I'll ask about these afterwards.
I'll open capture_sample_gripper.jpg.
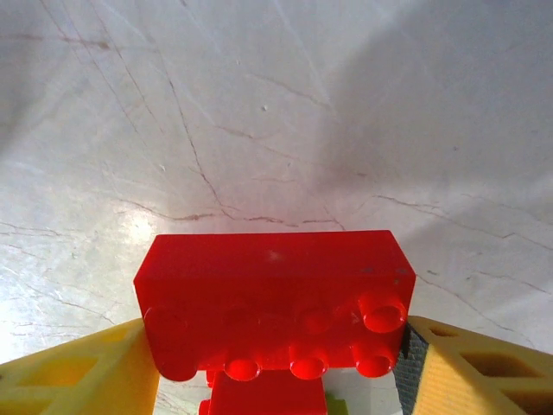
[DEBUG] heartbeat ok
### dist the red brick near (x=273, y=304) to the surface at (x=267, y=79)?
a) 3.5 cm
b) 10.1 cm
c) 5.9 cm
c

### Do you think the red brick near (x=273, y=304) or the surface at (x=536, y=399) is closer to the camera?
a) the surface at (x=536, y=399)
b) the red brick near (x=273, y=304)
a

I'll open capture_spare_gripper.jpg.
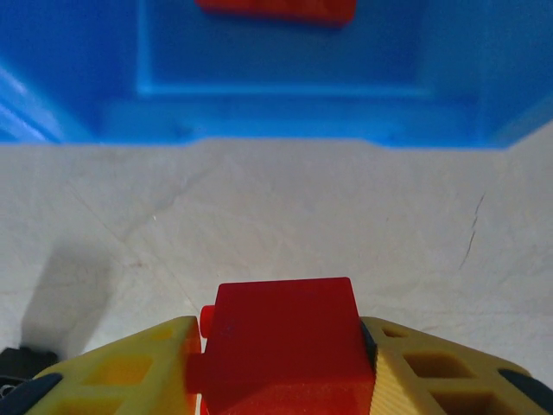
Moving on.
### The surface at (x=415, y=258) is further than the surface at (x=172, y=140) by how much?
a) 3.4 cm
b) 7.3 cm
b

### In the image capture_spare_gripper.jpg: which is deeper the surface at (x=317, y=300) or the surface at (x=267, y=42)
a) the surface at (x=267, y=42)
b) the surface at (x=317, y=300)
a

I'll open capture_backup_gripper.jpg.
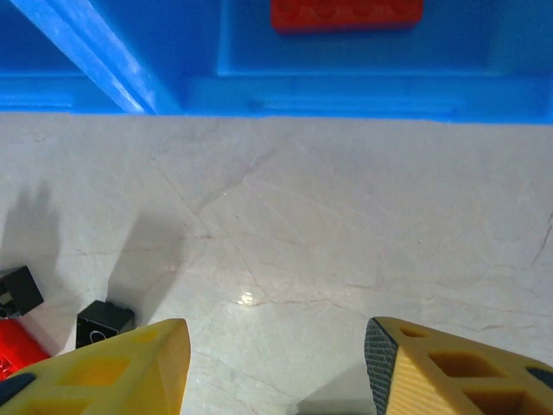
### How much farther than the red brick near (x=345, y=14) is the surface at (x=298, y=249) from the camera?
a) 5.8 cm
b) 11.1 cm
a

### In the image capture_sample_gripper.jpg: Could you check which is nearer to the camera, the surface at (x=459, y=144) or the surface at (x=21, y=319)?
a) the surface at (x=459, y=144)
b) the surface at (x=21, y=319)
a

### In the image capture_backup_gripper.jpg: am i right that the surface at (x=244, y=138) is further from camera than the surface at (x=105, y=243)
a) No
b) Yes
a

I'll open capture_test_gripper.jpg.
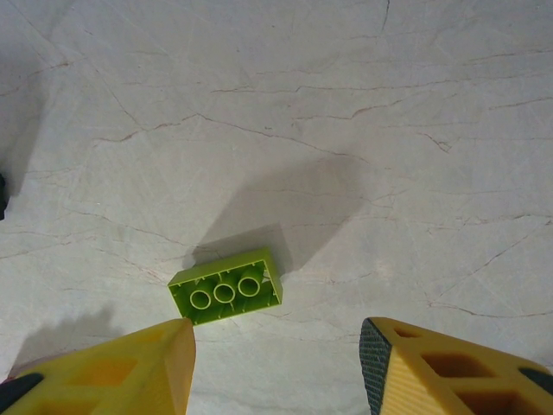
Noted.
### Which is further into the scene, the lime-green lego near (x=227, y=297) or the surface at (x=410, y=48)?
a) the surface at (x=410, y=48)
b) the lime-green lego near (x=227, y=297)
b

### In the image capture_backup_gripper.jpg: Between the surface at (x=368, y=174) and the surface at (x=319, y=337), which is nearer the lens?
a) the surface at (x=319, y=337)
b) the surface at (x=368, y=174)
b

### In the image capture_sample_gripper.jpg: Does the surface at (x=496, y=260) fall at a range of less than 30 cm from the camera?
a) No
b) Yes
b

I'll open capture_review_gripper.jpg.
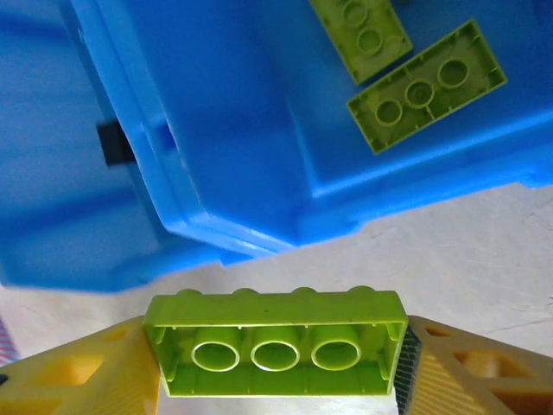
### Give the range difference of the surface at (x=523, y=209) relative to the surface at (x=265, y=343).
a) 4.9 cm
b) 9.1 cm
b

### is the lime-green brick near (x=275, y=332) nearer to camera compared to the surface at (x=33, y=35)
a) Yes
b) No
a

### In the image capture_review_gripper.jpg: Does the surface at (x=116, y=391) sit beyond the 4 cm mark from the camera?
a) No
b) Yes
b

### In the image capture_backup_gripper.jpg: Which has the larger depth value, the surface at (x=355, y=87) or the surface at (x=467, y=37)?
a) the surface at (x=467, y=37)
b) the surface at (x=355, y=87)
a

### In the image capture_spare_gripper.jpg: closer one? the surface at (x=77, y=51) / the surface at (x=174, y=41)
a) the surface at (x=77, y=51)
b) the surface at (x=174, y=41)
a

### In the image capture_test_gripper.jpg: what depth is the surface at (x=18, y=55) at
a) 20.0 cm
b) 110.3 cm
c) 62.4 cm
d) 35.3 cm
a

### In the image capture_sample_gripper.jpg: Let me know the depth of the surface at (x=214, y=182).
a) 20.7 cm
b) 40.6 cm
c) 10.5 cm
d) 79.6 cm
c

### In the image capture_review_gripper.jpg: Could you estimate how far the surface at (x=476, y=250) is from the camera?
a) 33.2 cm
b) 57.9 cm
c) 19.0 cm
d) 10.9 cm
c

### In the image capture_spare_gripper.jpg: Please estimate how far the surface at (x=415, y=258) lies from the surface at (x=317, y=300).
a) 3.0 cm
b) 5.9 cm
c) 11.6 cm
c

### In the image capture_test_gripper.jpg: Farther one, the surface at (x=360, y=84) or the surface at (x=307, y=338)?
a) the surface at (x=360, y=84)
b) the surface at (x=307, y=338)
b

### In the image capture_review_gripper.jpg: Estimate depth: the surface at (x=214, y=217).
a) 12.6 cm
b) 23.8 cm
a

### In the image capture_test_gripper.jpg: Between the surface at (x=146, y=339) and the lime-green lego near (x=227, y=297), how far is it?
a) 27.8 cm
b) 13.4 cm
b

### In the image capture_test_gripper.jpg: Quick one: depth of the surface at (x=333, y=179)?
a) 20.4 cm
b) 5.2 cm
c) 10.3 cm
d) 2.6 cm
a

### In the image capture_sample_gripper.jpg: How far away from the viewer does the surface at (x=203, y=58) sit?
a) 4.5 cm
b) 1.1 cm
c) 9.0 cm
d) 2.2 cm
c

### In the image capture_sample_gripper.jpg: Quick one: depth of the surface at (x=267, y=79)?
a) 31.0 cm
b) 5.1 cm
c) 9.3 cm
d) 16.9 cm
c

